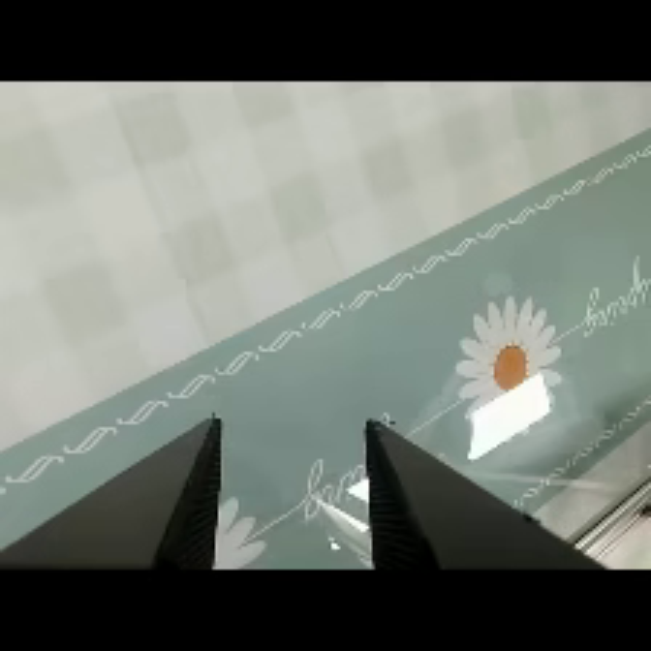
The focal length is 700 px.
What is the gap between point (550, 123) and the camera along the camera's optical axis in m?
0.578

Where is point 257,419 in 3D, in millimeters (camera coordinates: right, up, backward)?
(-31, -56, -466)

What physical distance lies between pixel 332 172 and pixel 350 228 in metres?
0.040

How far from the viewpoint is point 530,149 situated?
569mm

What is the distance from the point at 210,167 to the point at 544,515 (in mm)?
413

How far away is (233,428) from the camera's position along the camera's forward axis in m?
0.459

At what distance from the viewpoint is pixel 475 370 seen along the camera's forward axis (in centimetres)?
55.8

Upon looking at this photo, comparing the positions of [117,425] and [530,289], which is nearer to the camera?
[117,425]

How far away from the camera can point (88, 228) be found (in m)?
0.403

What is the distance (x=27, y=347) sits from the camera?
391mm

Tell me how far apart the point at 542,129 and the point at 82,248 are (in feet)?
1.262

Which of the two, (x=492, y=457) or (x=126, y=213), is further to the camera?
(x=492, y=457)

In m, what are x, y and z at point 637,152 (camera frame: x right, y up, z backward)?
(0.305, 0.168, -0.636)

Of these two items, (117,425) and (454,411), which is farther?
(454,411)

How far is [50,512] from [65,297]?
0.411 feet

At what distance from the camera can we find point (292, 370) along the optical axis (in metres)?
0.476

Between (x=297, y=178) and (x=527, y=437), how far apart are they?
0.981ft

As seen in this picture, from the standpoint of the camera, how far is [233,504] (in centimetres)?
46.3

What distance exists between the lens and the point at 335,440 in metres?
0.497

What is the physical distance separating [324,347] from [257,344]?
52mm

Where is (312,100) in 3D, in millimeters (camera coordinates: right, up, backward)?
(6, 158, -467)
